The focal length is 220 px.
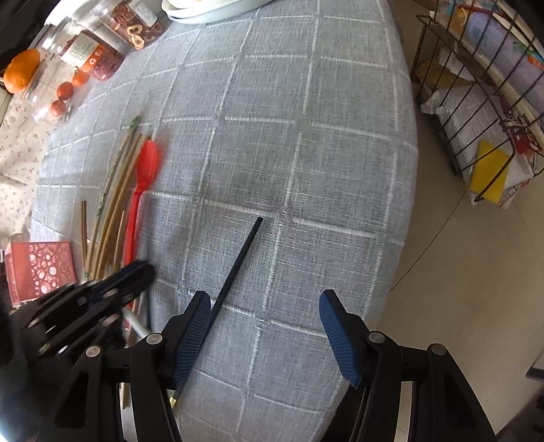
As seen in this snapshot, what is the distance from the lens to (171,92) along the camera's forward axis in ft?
0.618

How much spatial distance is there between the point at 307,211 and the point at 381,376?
0.369ft

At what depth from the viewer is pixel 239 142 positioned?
6.54 inches

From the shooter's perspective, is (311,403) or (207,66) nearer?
(311,403)

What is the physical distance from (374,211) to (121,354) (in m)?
0.160

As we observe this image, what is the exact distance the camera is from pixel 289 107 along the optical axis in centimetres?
15.9

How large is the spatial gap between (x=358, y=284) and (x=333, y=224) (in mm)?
44

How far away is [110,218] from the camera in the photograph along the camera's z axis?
180mm

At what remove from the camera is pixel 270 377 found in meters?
0.145

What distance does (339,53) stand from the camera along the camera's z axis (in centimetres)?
15.2

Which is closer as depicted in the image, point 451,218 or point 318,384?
point 318,384

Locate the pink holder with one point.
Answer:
(41,267)

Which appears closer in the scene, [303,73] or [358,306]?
[358,306]

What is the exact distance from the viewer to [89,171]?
212 mm

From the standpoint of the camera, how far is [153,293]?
174 millimetres

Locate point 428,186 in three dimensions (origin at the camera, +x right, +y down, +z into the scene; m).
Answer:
(0.310, -0.073, 0.363)

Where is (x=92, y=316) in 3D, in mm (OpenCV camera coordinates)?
(-108, 55, 93)

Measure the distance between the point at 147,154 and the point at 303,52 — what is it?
170 millimetres
